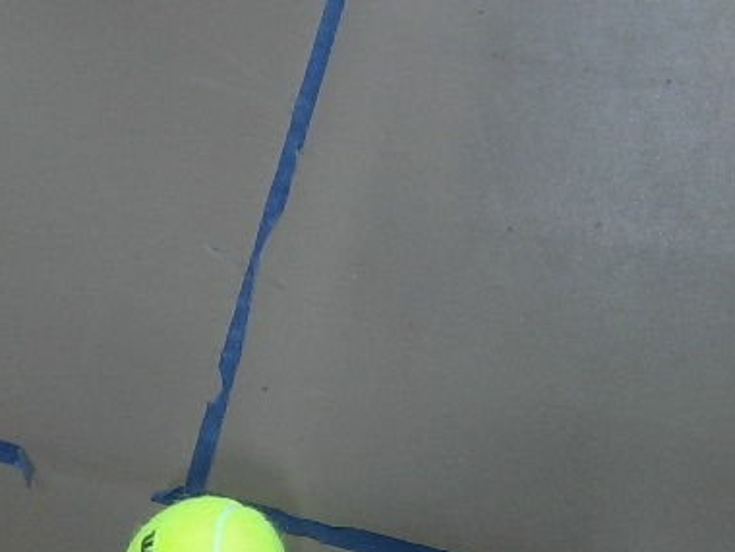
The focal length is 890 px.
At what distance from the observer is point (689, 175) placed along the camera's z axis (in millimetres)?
413

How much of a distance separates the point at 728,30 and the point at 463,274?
0.176 meters

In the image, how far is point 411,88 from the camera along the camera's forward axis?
0.453 metres

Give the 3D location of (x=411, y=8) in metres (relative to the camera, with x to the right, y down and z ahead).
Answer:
(0.023, -0.136, 0.465)

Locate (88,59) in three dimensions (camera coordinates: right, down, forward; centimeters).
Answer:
(-14.8, -11.5, 49.3)

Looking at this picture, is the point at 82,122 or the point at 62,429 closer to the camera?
the point at 62,429

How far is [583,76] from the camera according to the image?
437 millimetres

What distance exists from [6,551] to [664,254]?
0.337 metres

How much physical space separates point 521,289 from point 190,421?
6.60 inches

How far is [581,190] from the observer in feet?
1.382

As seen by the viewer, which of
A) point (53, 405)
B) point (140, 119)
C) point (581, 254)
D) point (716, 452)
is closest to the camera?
point (716, 452)

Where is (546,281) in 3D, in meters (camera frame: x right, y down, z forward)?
(0.083, 0.003, 0.412)

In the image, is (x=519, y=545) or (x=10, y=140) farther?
(x=10, y=140)

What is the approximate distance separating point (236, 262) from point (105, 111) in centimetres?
11.3

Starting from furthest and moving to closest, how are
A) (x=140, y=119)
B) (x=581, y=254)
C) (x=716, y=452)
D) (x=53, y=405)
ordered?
(x=140, y=119), (x=53, y=405), (x=581, y=254), (x=716, y=452)

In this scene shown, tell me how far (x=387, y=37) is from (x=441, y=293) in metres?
0.138

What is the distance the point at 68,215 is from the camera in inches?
18.47

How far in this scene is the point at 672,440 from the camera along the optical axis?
0.382 meters

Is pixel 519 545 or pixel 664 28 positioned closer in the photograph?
pixel 519 545

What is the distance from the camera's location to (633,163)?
420 mm

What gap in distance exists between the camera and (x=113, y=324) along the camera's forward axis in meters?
0.448

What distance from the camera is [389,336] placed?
0.420 m

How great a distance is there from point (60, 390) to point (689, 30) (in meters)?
0.352
